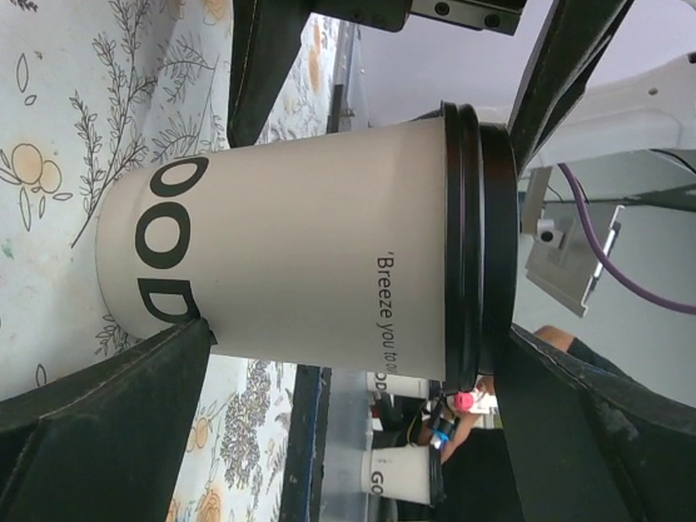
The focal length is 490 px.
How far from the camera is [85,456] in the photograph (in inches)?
3.15

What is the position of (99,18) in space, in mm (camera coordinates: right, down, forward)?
(-76, -74, 149)

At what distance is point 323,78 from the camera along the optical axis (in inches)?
18.96

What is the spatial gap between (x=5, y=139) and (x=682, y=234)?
3067 mm

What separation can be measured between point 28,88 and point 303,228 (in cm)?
7.7

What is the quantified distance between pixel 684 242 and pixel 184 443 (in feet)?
9.950

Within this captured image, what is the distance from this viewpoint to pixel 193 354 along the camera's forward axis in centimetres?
13.4

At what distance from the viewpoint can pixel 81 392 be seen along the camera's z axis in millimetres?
86

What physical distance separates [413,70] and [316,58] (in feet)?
1.189

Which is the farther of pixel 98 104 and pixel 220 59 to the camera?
pixel 220 59

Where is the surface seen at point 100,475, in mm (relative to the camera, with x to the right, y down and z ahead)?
(-43, 38, 85)

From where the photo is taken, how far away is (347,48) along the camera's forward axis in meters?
0.629

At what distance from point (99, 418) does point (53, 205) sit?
71 millimetres

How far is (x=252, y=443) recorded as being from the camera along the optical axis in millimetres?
274

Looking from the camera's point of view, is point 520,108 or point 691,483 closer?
point 691,483

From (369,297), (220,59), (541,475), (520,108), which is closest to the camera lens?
(541,475)

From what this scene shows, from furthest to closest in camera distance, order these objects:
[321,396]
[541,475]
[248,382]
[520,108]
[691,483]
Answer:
[321,396] > [248,382] > [520,108] > [541,475] > [691,483]

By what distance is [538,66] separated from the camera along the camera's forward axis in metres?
0.139

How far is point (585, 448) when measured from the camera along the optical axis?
8.2cm

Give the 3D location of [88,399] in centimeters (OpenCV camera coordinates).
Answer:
(-4.4, 2.3, 8.2)

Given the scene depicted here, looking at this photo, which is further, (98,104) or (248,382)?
(248,382)

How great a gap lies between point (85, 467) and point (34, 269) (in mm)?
64

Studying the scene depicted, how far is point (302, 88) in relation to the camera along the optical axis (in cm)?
39.9
